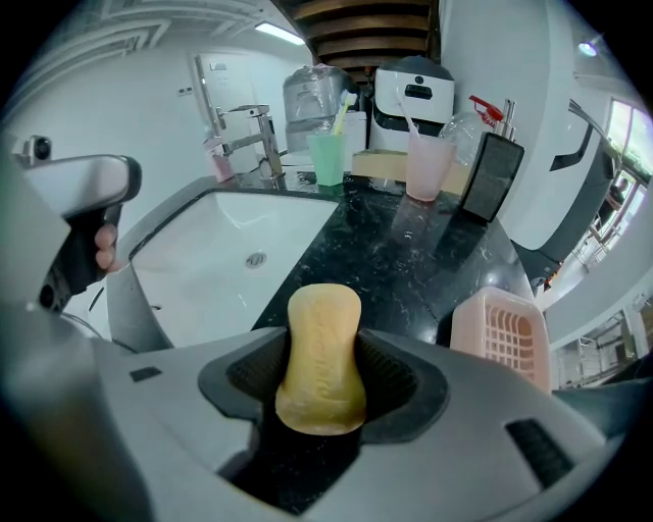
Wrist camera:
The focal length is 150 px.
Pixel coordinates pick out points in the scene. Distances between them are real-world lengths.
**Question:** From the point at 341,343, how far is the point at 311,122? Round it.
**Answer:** approx 144 centimeters

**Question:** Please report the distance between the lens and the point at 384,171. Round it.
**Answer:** Somewhere near 50 centimeters.

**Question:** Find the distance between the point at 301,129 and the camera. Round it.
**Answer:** Estimated at 105 centimeters.

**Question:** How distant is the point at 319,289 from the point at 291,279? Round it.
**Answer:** Approximately 5 centimeters.

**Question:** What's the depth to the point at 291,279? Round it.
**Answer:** 15 centimeters.

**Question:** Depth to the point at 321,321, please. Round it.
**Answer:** It's about 9 centimeters away.

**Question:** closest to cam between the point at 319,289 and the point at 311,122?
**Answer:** Should be the point at 319,289.

